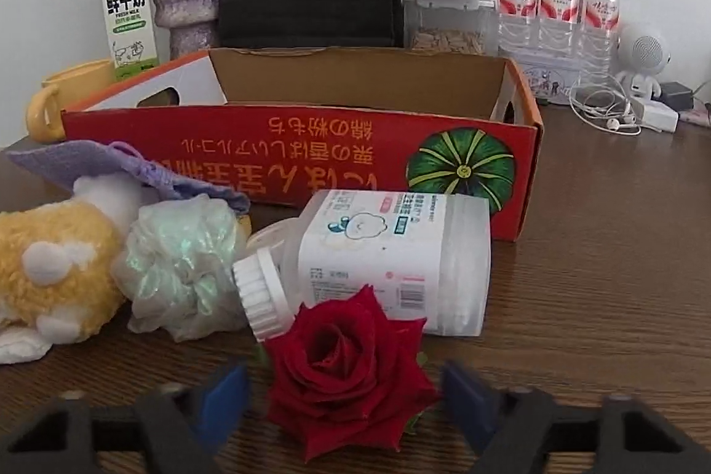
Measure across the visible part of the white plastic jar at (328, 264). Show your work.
Actual span: about 9.7 cm
Edges: (233, 267), (490, 260)
Apparent span = sqrt((490 - 233)^2 + (267 - 260)^2) = 257 px
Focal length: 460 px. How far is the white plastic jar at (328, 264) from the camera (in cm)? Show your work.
Depth = focal length * actual span / apparent span = 460 * 9.7 / 257 = 17.4 cm
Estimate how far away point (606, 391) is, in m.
0.16
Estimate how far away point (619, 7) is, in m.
0.49
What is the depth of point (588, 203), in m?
0.29
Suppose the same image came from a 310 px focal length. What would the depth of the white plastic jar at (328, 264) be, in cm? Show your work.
Depth = focal length * actual span / apparent span = 310 * 9.7 / 257 = 11.7 cm
